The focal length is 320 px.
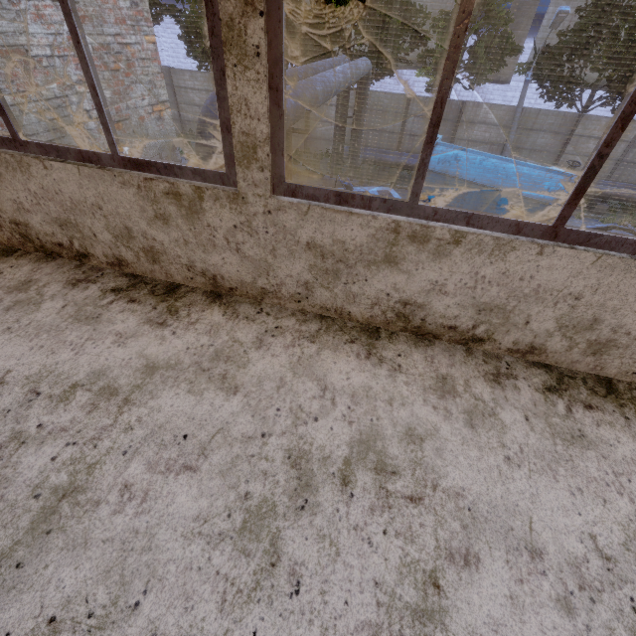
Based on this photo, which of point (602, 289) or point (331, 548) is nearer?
point (331, 548)

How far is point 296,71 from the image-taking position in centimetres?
782

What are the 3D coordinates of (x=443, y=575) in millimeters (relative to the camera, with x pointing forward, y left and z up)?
(1246, -493, -1011)

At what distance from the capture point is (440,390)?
1.90 m

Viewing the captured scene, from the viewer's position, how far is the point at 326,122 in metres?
19.3

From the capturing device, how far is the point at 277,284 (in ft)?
7.35

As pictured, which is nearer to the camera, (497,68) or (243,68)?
(243,68)

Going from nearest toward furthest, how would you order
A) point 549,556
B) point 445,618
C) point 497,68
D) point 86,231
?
point 445,618 < point 549,556 < point 86,231 < point 497,68

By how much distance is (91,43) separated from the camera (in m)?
4.03

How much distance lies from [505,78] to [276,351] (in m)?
81.4

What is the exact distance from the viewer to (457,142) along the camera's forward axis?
18.3m

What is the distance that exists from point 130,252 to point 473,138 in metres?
21.0

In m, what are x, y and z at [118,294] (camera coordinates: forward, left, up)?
(2.34, 1.47, 0.17)

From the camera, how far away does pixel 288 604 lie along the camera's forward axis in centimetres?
116

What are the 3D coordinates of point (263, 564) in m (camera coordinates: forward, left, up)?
(1.24, 0.21, -0.96)

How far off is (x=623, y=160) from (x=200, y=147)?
22504 mm

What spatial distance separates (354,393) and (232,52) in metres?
1.78

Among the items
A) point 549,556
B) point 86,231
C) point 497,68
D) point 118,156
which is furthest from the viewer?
point 497,68

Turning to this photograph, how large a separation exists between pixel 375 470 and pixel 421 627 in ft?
1.80

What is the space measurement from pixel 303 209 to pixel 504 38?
2578 centimetres

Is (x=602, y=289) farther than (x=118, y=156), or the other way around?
(x=118, y=156)

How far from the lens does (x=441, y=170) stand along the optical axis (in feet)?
43.9

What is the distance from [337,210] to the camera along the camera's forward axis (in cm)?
178
